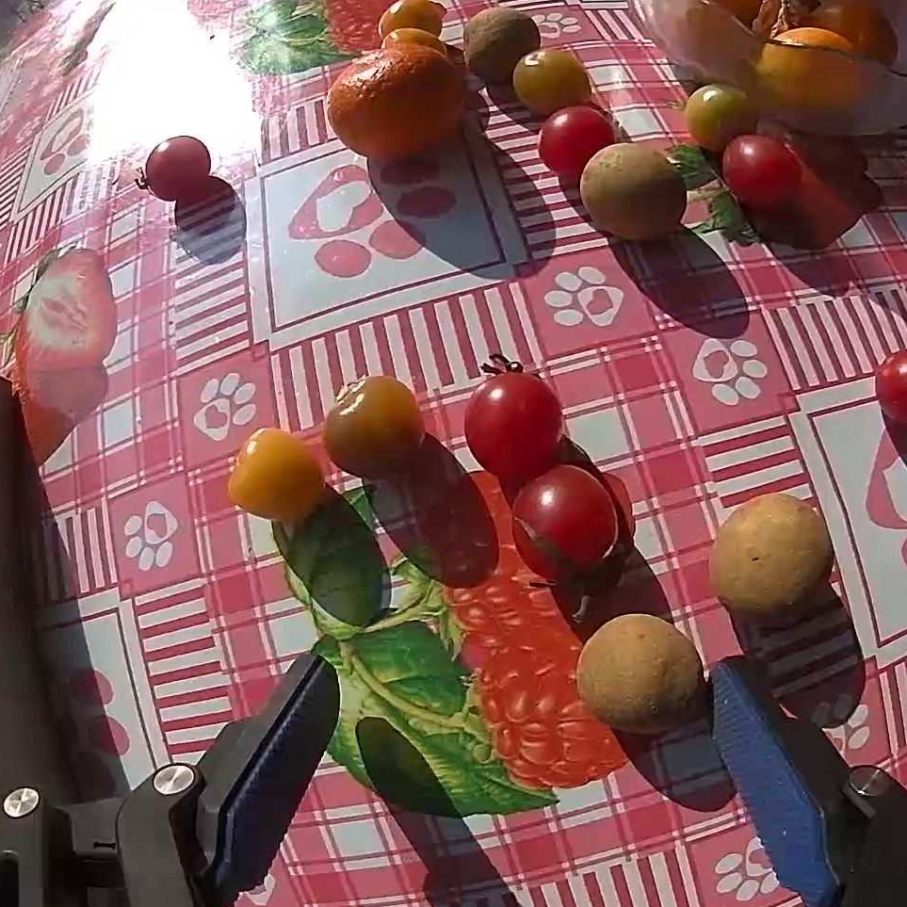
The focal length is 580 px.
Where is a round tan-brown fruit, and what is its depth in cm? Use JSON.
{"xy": [638, 669], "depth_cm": 10.6}
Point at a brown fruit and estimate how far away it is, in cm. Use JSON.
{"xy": [502, 35], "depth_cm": 13.7}
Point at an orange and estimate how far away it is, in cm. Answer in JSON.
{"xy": [392, 104], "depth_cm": 12.4}
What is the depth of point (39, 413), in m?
0.141
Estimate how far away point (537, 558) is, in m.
0.116
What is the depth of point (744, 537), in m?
0.111
